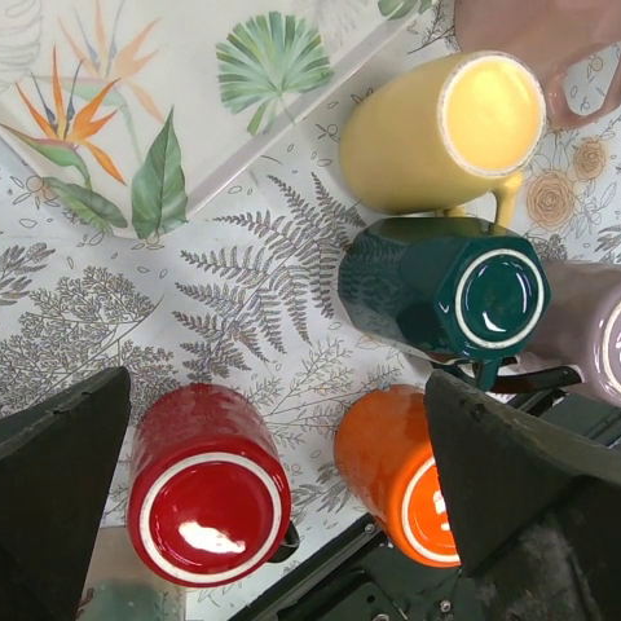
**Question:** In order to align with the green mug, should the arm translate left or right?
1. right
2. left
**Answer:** 1. right

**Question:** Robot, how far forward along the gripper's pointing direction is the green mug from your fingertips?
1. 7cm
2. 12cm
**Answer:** 1. 7cm

